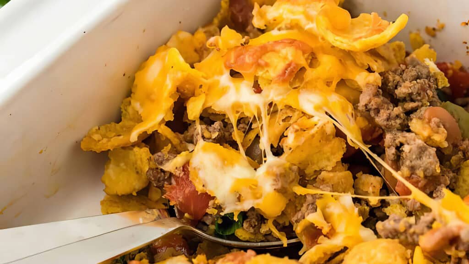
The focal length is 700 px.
Hey, how wide's the green lettuce piece at 228,224 in cm? Digits only. Answer: 0.8
How far off is the diced tomato at 256,53 from whoever took this picture in cm? Digits only. Answer: 29.3
How wide is the diced tomato at 256,53, for grasping purposes in cm? Digits only. Answer: 1.7
Edge to edge, how wide is the cooked ground beef at 399,95 in cm? Digits only. Answer: 1.9
How far does the cooked ground beef at 399,95 extend at its longest in cm? Digits only. Answer: 3.0
